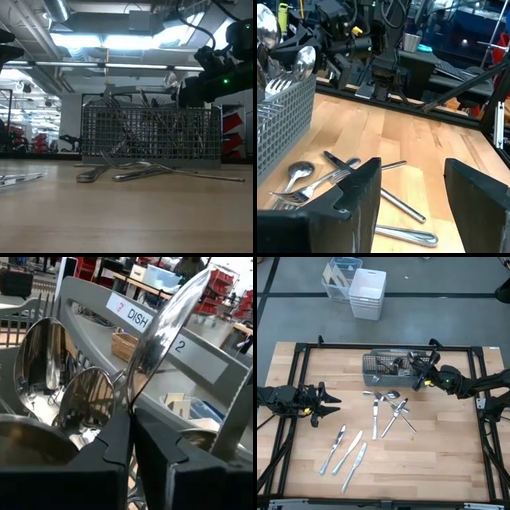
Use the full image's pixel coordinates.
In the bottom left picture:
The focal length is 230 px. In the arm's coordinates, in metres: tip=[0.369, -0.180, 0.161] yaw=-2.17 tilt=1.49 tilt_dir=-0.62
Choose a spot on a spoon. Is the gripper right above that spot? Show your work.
Spoon: pixel (166, 320)
Where the gripper would land: (127, 420)
Error right in the picture ≈ 0.001 m
Error up in the picture ≈ 0.007 m
Picture right, in the arm's axes = (cos(yaw), sin(yaw)) = (cos(-2.17), sin(-2.17)) = (-0.564, -0.826)
Picture up, in the arm's axes = (-sin(yaw), cos(yaw)) = (0.826, -0.564)
Move = error right · picture right + error up · picture up = 0.001 · (-0.564, -0.826) + 0.007 · (0.826, -0.564) = (0.005, -0.005) m
Target = tip + move = (0.369, -0.180) + (0.005, -0.005) = (0.374, -0.185) m
Length of the move = √(0.005² + (-0.005)²) = 0.007 m
Lined up (within 0.02 m)? 0.007 < 0.02, so yes
